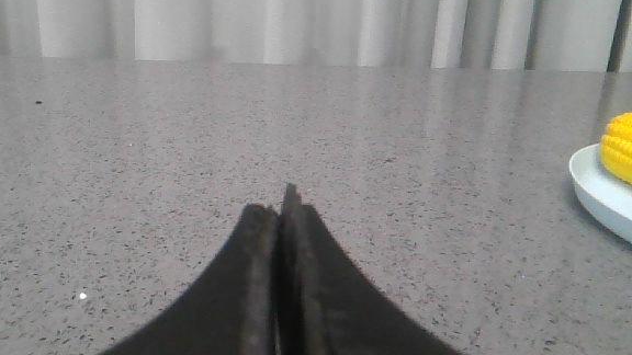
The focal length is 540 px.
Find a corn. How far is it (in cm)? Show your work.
Pixel: (616, 144)
Edge pixels: (616, 116), (616, 175)
Size in the image = 175 - 116 = 59 px
True size: about 4.5 cm
Distance from the camera = focal length * true size / size in the image = 540 * 4.5 / 59 = 41.2 cm
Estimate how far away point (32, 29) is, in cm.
73.2
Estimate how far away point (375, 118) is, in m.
0.531
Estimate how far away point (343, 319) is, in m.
0.074
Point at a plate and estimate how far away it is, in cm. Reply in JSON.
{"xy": [606, 209], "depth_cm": 31.9}
